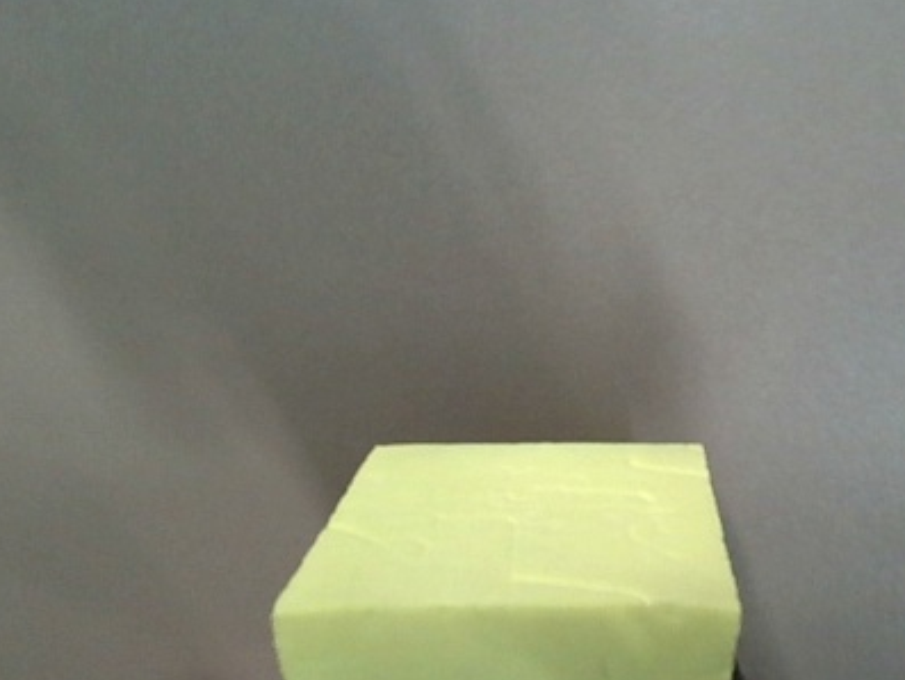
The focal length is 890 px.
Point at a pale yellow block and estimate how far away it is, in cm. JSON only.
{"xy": [507, 624], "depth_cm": 11.4}
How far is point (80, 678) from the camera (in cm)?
24.4
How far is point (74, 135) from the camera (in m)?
0.215
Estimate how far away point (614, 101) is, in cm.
20.0
